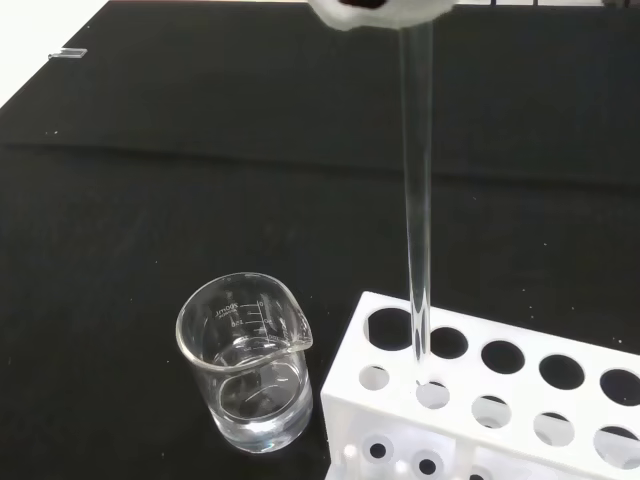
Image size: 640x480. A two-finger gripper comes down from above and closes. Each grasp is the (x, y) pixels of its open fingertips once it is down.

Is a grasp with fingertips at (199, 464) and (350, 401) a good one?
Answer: No

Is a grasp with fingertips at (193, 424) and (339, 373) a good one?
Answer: No

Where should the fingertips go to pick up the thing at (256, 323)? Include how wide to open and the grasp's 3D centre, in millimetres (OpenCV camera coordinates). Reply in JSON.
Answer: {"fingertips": [[170, 374], [321, 324]], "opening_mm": 90, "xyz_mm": [-43, 63, 353]}

